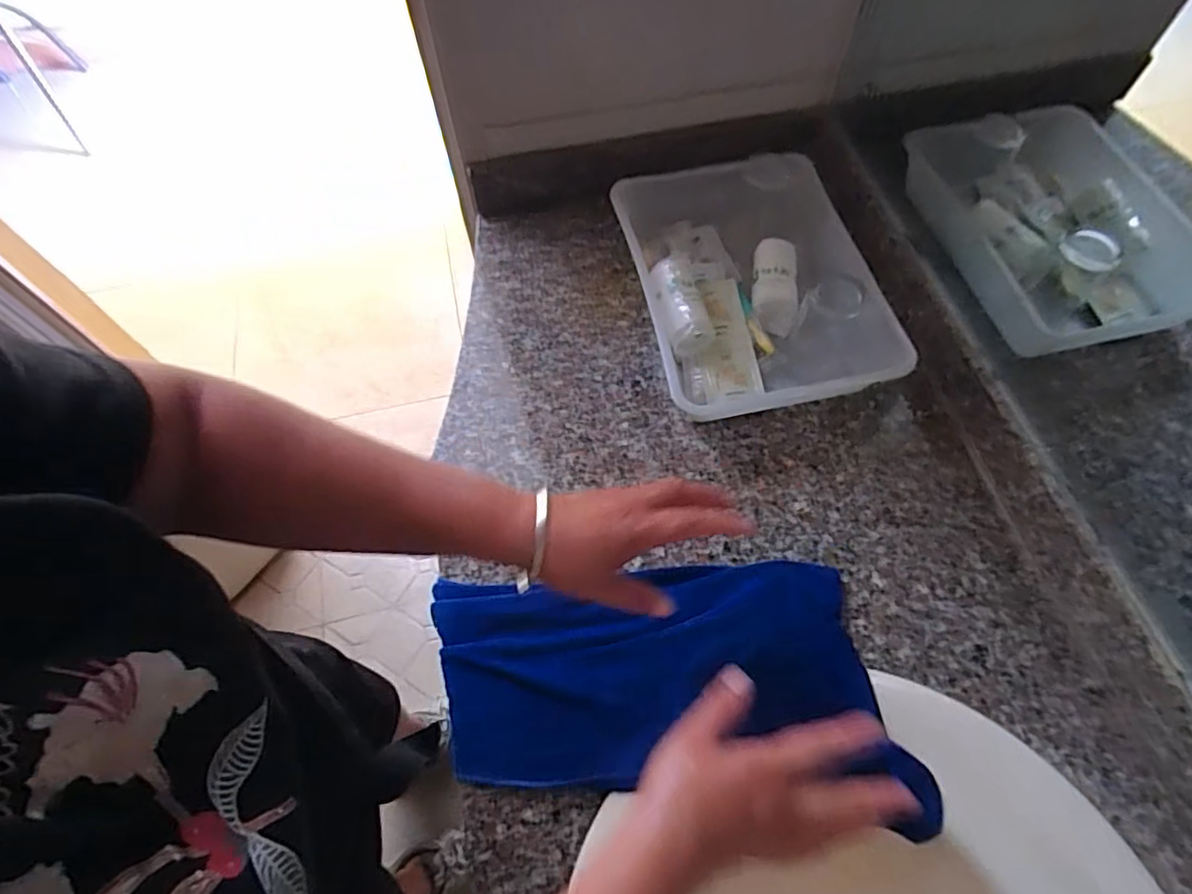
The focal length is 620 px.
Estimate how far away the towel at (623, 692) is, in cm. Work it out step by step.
Edge pixels: (447, 711), (932, 773)
True span ~ 38.9 cm
Span in the image = sqrt((932 - 447)**2 + (773 - 711)**2) = 489 px
Depth = focal length * true span / span in the image = 620 * 38.9 / 489 = 49.3 cm
